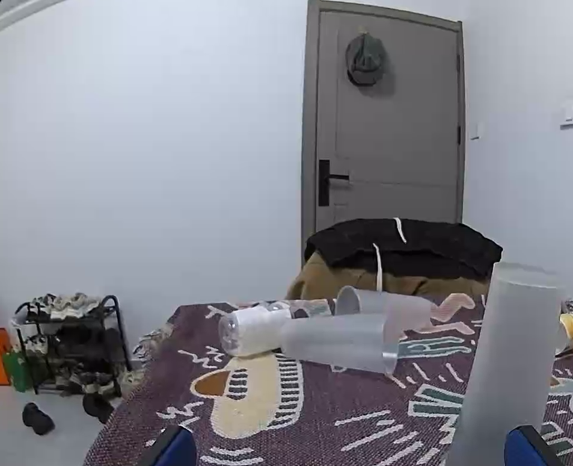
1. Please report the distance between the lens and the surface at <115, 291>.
1.91 metres.
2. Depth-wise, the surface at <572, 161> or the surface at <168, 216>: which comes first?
The surface at <572, 161>.
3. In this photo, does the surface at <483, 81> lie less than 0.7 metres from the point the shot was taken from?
No.
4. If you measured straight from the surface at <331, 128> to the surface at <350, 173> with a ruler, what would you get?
0.26 metres.
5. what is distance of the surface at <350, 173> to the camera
1.89 metres.
